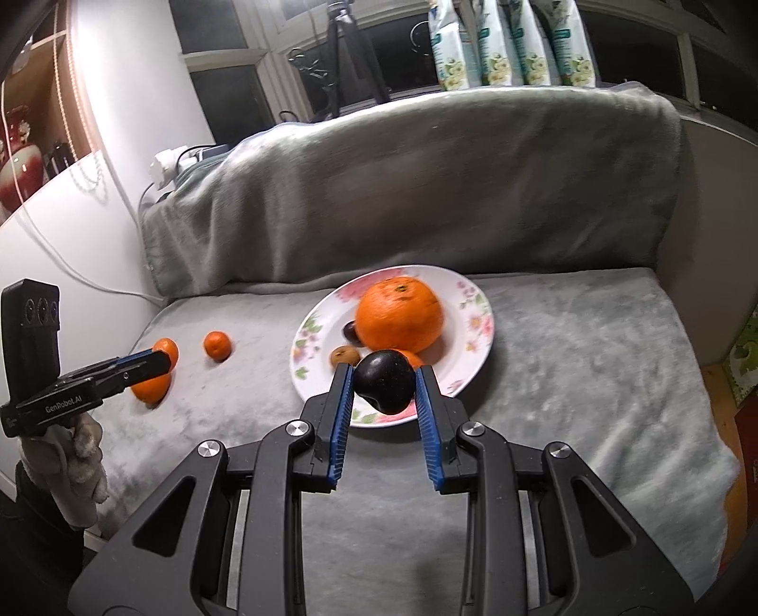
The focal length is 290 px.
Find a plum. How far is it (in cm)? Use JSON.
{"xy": [385, 381], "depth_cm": 11.1}
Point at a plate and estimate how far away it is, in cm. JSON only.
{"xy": [479, 326], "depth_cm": 22.4}
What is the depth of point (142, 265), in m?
0.459
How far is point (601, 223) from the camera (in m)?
0.226
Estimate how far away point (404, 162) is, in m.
0.256
